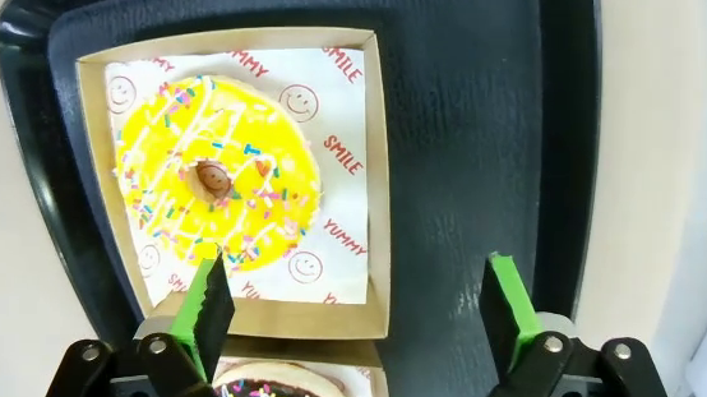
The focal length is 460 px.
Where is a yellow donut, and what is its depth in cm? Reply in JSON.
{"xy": [211, 127], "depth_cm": 18.5}
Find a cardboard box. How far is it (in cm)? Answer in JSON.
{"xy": [259, 318], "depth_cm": 22.6}
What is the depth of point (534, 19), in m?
0.189
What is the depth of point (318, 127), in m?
0.192
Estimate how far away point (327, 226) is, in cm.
20.9
